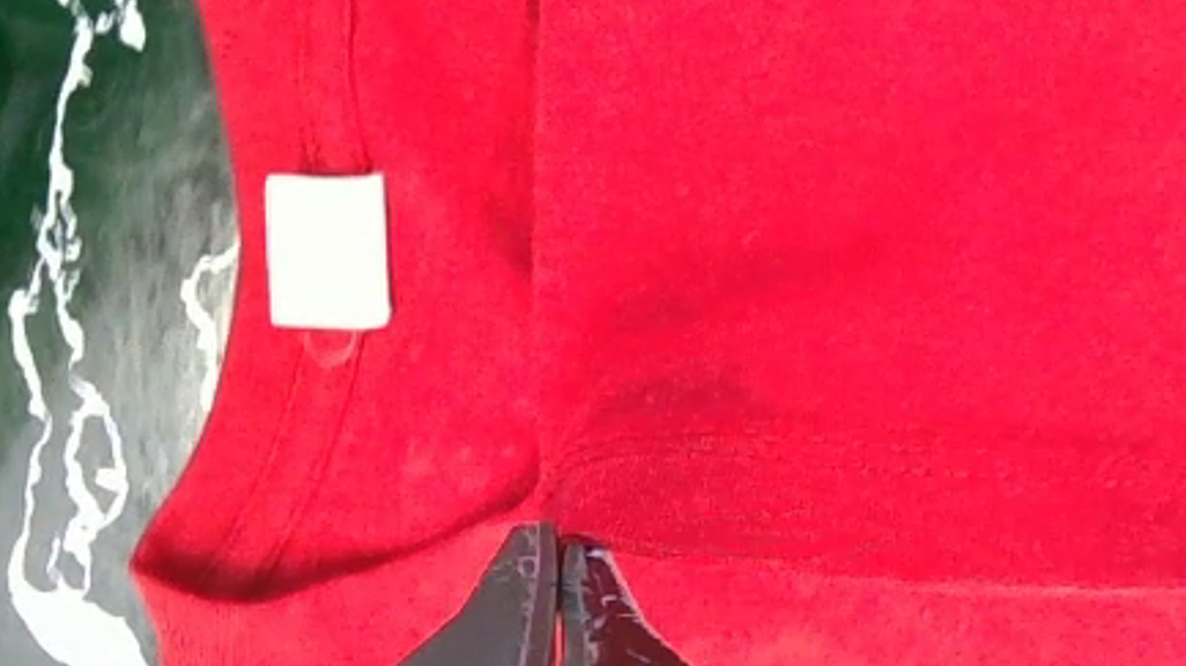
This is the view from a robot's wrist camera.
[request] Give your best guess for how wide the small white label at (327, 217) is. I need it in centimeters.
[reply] 2.1 cm
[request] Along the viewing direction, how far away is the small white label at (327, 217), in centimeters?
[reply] 18.5 cm
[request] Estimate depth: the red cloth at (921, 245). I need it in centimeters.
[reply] 17.9 cm
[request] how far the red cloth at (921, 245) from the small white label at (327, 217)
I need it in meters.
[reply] 0.102 m
